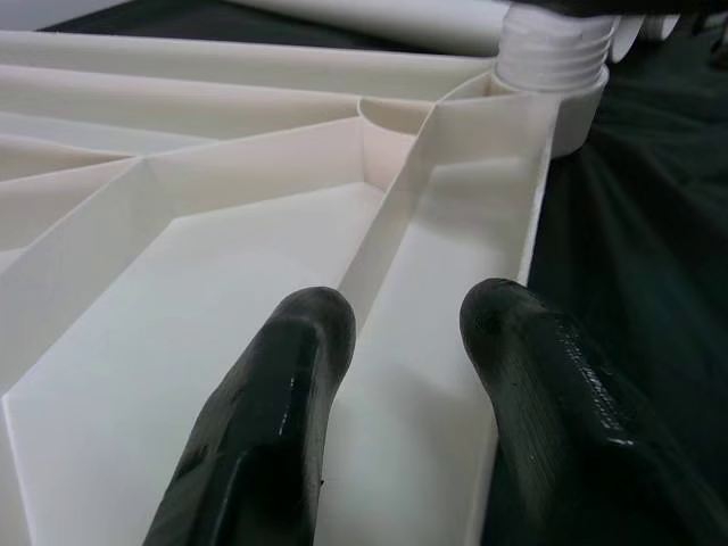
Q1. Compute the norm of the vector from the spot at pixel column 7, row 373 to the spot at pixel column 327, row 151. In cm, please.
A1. Approximately 15.4 centimetres

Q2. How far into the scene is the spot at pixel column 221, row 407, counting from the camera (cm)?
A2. Approximately 6.3 centimetres

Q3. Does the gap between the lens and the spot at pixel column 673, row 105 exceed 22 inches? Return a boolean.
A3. False

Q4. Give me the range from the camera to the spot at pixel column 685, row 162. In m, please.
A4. Approximately 0.243 metres

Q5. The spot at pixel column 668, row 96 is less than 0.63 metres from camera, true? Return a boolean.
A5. True

